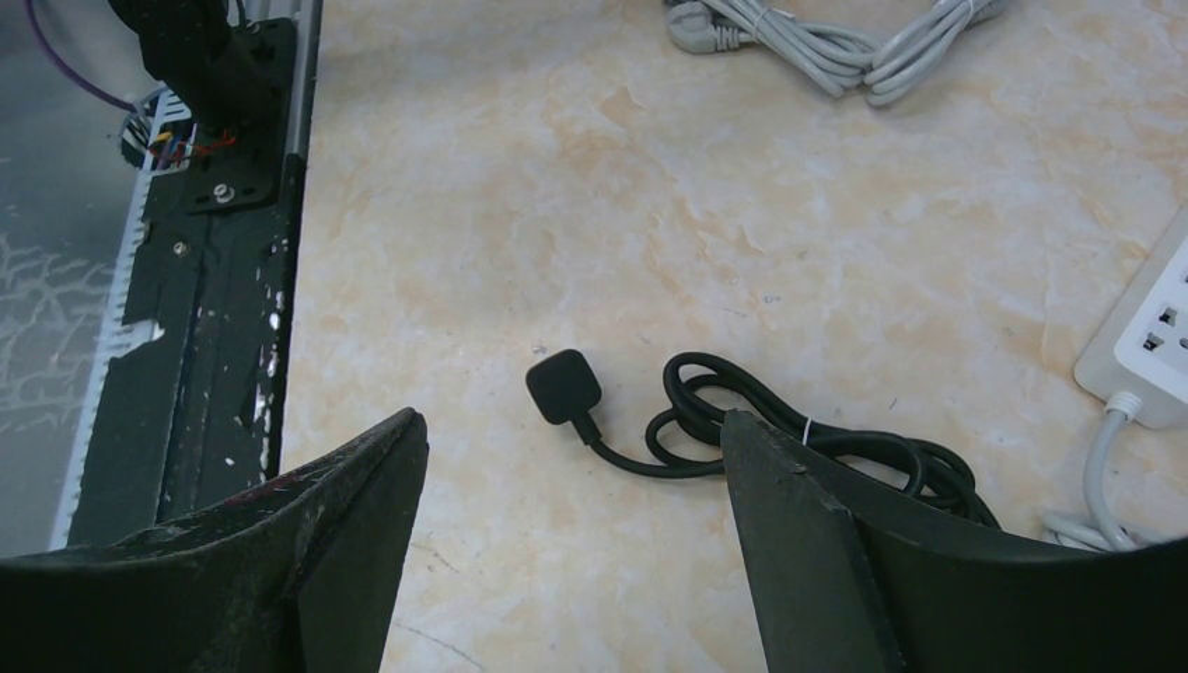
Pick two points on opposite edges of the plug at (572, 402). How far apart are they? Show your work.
Actual size ≈ 5.3 cm
Edge pixels: (546, 358), (596, 441)
Size in pixels = √((596 − 546)² + (441 − 358)²) = 97 px
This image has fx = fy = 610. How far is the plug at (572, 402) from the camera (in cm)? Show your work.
Depth = focal length × actual size ÷ size in pixels = 610 × 5.3 ÷ 97 = 33.3 cm
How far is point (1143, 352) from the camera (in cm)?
30.2
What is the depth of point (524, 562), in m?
0.32
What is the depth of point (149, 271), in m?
0.43
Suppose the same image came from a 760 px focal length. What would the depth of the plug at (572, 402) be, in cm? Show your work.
Depth = focal length × actual size ÷ size in pixels = 760 × 5.3 ÷ 97 = 41.5 cm
